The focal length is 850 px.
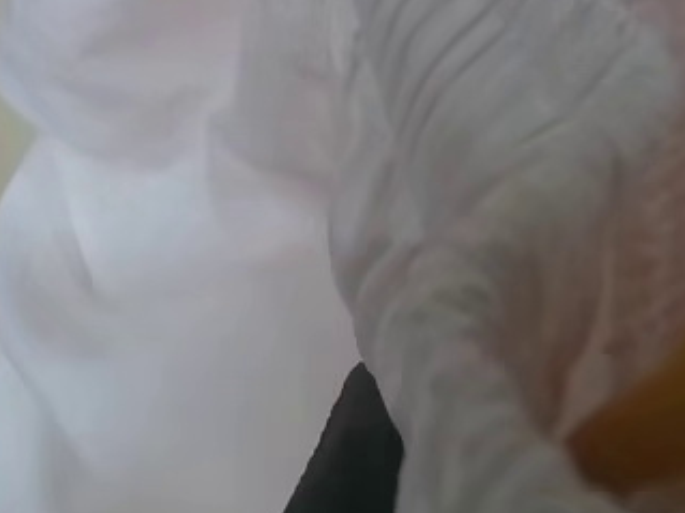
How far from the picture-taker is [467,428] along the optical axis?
3.07 inches

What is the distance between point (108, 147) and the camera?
6.40 inches

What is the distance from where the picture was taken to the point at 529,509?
7.0 centimetres

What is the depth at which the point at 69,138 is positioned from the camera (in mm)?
164

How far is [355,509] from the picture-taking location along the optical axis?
0.07m

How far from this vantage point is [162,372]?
0.542 feet

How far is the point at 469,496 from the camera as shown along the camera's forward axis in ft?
0.24

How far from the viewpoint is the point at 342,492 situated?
74mm

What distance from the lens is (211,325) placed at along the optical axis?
0.16 metres
